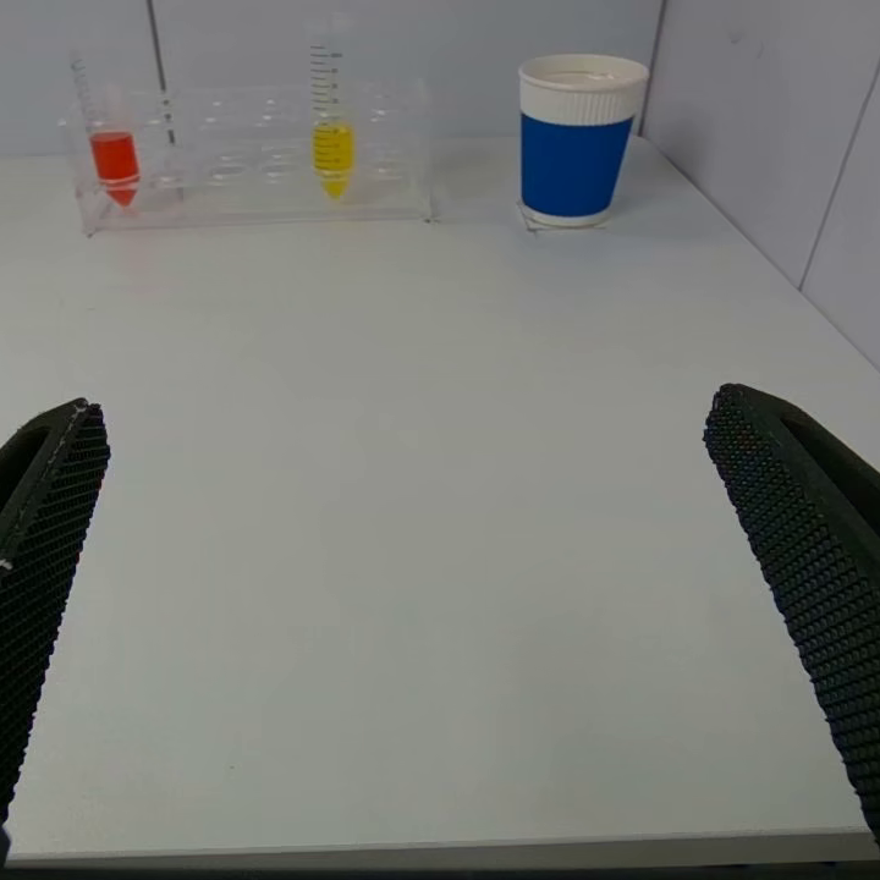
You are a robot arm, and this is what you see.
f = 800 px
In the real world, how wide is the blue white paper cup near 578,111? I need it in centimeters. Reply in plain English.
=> 6.4 centimetres or so.
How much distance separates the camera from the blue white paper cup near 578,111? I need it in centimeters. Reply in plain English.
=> Roughly 46.7 centimetres.
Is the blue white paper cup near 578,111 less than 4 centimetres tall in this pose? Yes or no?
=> no
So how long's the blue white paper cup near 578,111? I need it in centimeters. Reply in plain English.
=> I'd put the blue white paper cup near 578,111 at 10.9 centimetres.
